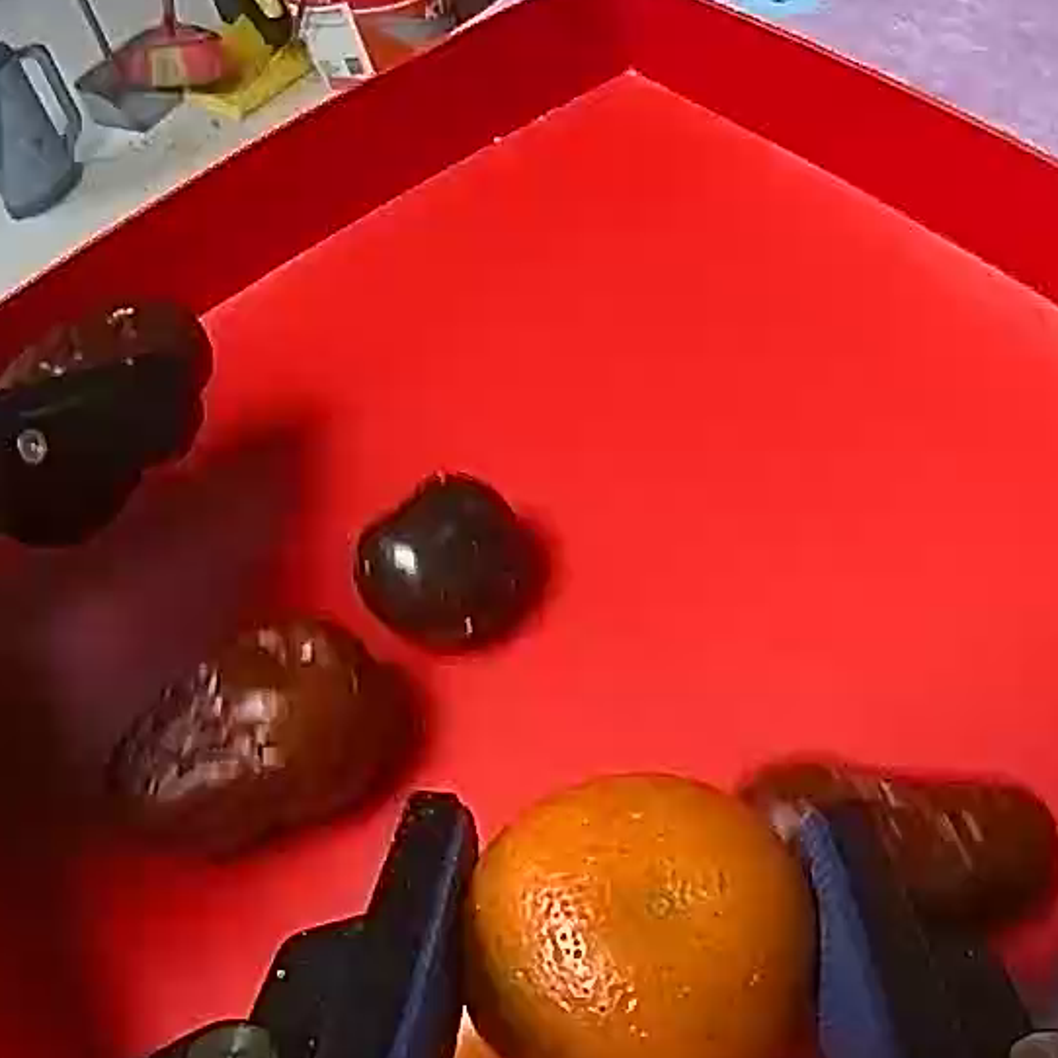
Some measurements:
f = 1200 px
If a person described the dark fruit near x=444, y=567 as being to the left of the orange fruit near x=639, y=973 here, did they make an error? no
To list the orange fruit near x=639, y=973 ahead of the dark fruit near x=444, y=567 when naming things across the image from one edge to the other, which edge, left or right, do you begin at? right
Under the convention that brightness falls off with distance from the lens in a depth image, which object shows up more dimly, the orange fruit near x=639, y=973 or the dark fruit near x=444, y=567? the dark fruit
